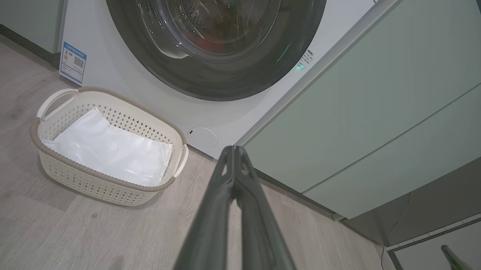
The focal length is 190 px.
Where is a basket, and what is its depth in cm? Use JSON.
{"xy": [93, 183], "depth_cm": 37.6}
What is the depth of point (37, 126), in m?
0.332
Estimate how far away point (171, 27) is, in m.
0.482
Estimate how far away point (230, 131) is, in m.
0.658
